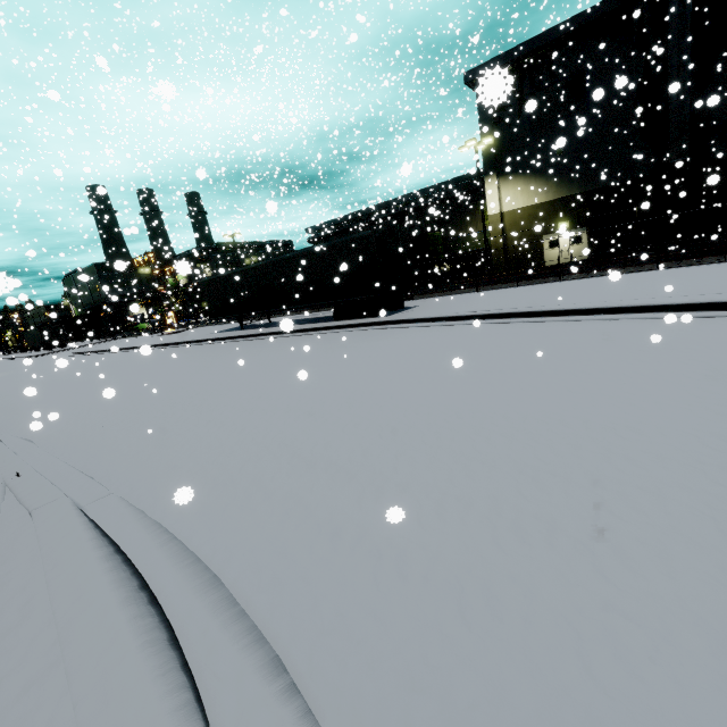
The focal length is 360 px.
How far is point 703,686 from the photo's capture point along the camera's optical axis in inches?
63.5

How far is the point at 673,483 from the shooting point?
2.89 metres

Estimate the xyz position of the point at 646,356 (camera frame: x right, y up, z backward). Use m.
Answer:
(4.53, 0.12, -5.81)

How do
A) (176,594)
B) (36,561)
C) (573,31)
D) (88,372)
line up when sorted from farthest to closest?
(573,31)
(88,372)
(36,561)
(176,594)

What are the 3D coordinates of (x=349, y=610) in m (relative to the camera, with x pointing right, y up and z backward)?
(-0.09, -1.58, -2.33)

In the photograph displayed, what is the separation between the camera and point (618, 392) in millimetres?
4695

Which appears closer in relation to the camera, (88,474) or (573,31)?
(88,474)

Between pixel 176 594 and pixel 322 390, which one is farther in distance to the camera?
pixel 322 390

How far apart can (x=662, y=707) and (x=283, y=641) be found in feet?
6.21

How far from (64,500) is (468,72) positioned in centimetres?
3591

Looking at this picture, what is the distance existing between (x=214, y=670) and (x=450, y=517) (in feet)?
6.13

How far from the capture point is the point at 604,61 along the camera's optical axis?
24.2m

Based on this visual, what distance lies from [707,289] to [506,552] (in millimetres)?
10106

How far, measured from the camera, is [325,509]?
11.2 feet

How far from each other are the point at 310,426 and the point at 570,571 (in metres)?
3.91

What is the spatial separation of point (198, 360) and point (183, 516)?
41.6 ft

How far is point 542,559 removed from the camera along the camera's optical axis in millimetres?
2410

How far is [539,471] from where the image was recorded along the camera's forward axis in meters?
3.36

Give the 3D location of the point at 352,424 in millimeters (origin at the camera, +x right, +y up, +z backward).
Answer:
(-158, -890, -5324)

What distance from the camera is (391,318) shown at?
14.6 metres

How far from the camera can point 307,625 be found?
7.45 ft

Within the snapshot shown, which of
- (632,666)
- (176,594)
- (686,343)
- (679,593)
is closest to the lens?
(632,666)

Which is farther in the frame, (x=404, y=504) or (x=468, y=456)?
(x=468, y=456)
